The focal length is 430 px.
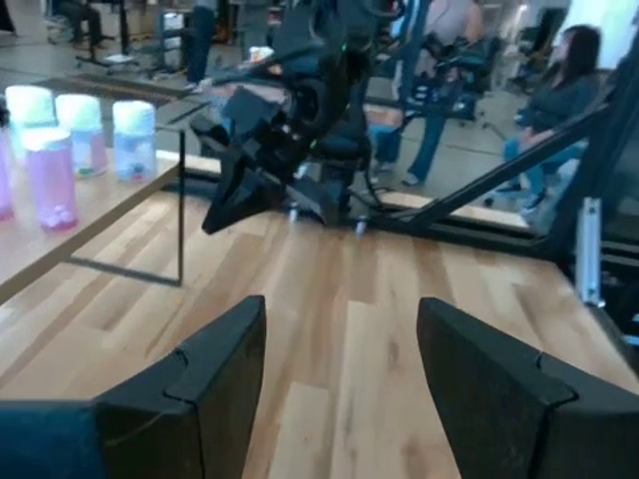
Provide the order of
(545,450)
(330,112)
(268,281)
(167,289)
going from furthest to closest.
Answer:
(268,281), (167,289), (330,112), (545,450)

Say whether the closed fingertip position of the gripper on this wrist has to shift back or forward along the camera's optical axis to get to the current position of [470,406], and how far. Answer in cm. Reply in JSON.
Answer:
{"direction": "back", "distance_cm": 2.9}

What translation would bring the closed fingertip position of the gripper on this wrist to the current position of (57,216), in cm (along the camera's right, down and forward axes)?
(-18.4, -3.6, 17.5)

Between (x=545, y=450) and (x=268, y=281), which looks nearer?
(x=545, y=450)

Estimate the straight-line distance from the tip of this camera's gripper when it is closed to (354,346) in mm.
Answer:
341

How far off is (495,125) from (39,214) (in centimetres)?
435.7

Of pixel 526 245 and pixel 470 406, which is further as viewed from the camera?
pixel 526 245

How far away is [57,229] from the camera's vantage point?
0.285 meters

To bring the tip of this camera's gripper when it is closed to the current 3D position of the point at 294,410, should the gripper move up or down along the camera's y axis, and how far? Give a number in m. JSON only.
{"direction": "down", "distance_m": 0.124}

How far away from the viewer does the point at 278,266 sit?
54.8cm

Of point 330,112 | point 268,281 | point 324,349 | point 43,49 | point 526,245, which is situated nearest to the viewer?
point 330,112

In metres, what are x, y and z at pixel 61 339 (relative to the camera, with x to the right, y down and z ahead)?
(-0.236, 0.092, 0.387)

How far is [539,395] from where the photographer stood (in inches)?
2.44

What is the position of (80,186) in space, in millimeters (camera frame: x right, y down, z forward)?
(-194, -43, 345)

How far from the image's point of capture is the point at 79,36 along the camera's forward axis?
4836mm

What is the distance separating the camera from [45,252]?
260mm

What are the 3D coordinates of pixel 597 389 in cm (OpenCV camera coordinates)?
(4.1, 2.2, 6.4)

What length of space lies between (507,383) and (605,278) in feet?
2.437

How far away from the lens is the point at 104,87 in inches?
157.10

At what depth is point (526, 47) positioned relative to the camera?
3975 millimetres

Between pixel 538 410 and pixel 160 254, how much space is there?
0.524m

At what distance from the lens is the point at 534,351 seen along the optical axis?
7.7cm

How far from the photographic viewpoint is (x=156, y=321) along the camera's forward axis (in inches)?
16.87

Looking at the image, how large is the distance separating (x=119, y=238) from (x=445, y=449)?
0.448m

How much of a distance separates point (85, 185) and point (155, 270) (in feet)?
0.564

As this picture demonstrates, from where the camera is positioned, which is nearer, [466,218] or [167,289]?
[167,289]

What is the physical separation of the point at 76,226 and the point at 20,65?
4889 mm
